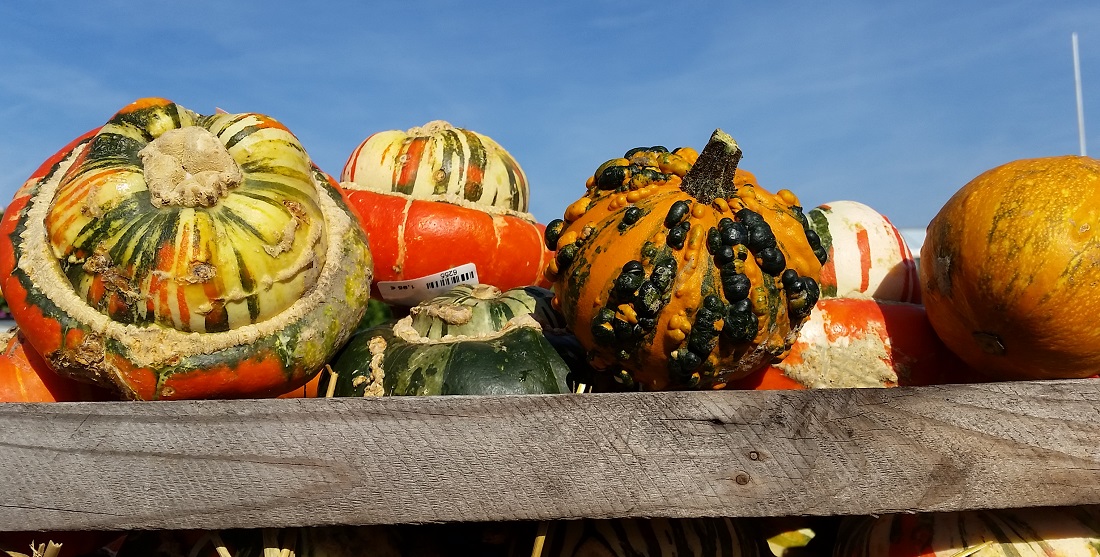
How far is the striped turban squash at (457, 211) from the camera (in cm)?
84.4
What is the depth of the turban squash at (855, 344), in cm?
66.1
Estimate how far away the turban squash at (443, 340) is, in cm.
67.6
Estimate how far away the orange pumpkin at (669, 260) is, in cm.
55.8
